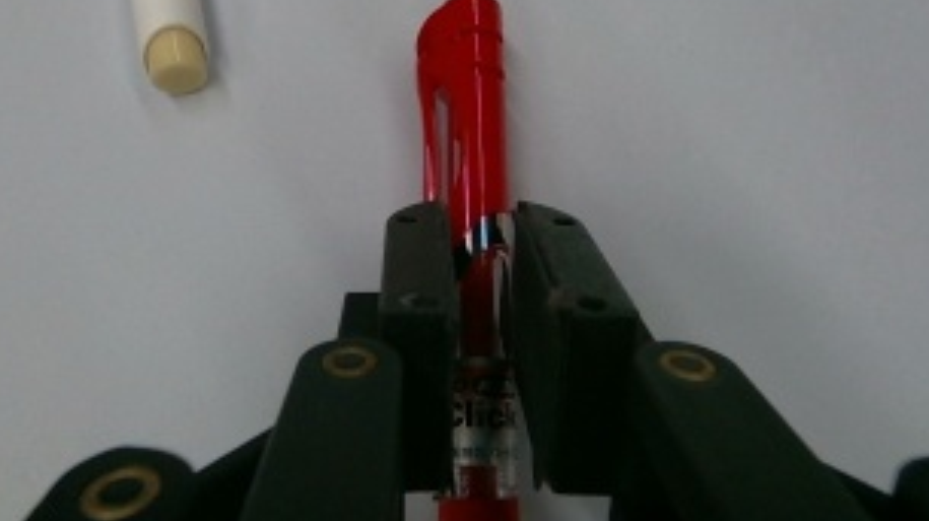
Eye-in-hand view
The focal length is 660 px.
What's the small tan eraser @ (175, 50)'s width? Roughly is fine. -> 10 mm
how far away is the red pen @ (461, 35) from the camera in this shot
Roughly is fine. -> 101 mm
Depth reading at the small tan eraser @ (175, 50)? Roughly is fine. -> 122 mm
